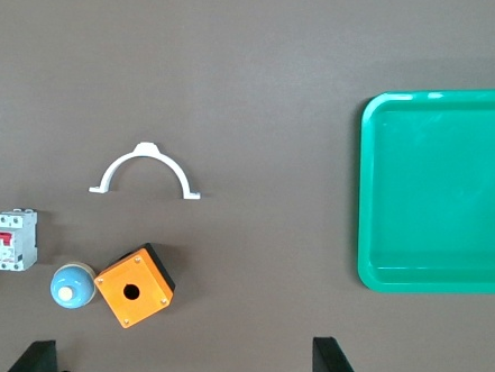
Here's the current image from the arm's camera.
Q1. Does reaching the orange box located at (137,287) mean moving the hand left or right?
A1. left

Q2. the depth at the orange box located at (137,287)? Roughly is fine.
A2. 56 centimeters

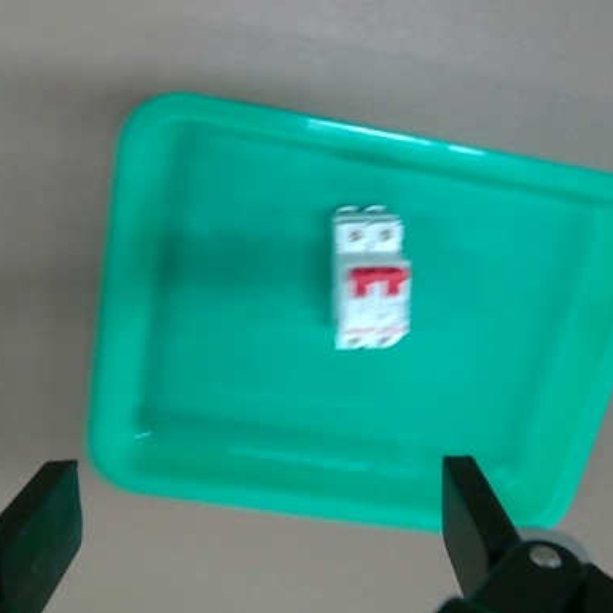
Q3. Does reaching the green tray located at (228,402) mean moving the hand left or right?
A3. left

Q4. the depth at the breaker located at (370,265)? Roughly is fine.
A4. 33 centimeters

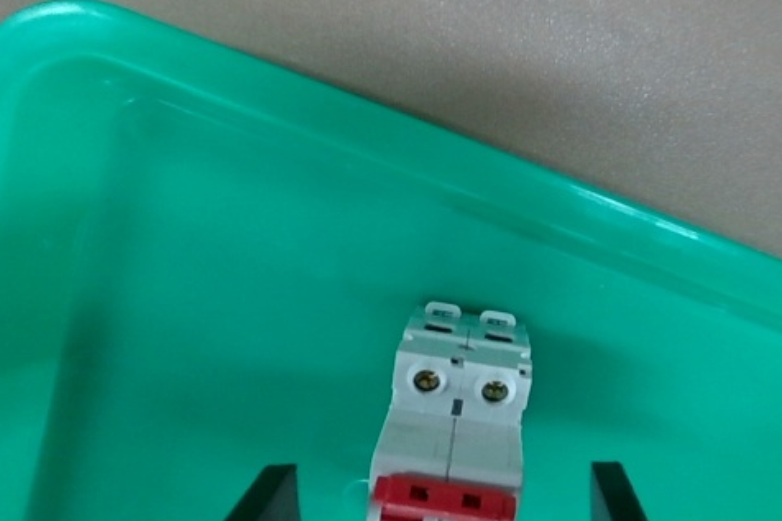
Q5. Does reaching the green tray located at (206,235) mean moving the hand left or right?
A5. left

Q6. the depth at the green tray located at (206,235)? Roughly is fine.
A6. 20 centimeters

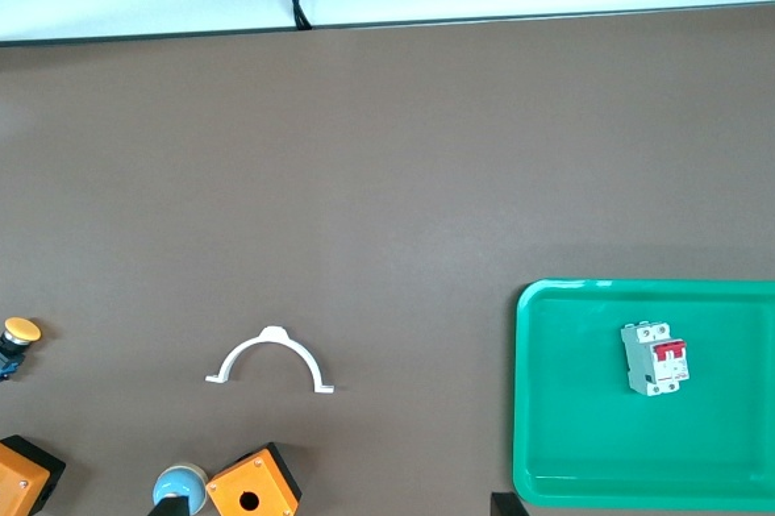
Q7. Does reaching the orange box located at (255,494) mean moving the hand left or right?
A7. left

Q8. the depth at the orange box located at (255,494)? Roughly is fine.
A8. 56 centimeters

